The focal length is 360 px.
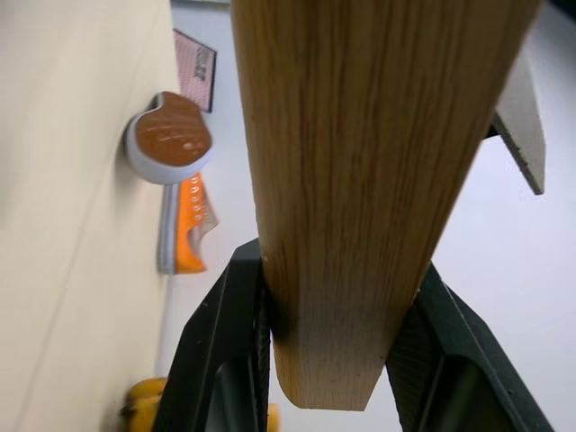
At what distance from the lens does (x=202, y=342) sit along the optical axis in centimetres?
6.0

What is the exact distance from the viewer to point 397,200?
0.053 metres

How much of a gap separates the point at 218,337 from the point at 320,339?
1.01 inches

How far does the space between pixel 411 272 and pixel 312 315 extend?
0.021m

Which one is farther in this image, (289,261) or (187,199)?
(187,199)

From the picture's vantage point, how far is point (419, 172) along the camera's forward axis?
5.0cm

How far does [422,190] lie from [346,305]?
27 millimetres

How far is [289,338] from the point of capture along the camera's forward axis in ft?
0.254

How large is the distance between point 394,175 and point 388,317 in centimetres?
3.1

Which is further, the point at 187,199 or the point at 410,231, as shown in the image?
the point at 187,199

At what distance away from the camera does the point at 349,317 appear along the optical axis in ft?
0.225

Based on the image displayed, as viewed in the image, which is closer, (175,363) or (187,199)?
(175,363)

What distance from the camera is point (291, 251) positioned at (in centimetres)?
6.0

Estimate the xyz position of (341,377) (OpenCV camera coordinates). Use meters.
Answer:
(0.015, 0.043, 0.091)

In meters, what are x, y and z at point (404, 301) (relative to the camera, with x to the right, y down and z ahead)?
(0.023, 0.016, 0.065)

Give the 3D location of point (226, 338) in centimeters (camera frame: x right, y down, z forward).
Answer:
(-1.0, 2.1, 6.0)

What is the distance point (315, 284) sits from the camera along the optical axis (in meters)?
0.063

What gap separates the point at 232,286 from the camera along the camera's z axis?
70 mm

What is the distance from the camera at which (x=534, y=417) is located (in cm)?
5.4

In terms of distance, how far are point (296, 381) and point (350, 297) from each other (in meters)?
0.044

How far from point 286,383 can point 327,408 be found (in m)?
0.020
